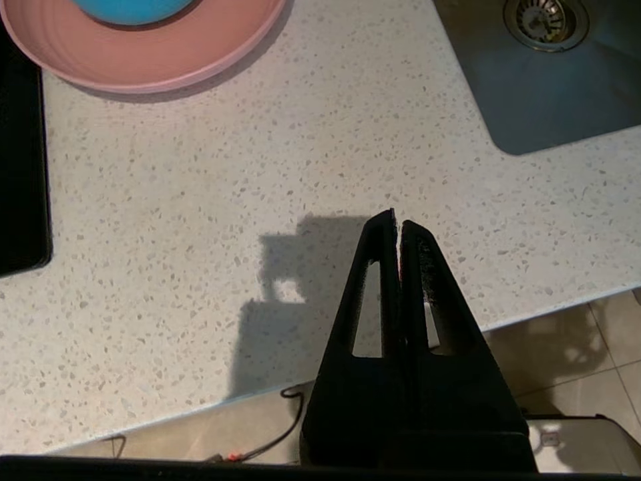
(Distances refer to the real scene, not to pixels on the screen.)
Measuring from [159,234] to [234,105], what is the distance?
0.103m

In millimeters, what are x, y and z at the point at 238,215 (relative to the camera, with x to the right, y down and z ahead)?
(-53, -16, 287)

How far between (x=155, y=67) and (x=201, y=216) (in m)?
0.120

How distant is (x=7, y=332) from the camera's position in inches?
10.77

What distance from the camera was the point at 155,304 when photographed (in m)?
0.272

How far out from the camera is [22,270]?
281 millimetres

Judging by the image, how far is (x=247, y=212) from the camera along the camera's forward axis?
287 millimetres

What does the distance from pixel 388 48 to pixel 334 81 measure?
0.165 ft

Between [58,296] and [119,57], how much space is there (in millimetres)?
174

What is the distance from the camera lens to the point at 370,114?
30.5cm

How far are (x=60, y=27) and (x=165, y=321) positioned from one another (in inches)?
9.22

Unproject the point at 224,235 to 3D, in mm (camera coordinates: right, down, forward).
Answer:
(-60, -3, 283)

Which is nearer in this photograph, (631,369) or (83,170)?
(83,170)

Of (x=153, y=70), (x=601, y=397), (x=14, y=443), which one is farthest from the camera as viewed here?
(x=601, y=397)

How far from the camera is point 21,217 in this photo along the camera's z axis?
0.292 metres

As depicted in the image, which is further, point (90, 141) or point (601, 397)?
point (601, 397)

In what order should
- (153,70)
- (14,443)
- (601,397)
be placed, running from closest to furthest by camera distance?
(14,443), (153,70), (601,397)

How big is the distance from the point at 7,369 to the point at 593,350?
3.616 ft

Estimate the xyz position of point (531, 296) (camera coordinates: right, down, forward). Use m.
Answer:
(0.128, 0.035, 0.257)

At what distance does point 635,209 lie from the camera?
27.1 cm

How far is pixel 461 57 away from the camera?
0.318 meters

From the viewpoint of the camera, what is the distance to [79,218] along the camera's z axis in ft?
0.962

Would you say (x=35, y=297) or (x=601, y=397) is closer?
(x=35, y=297)
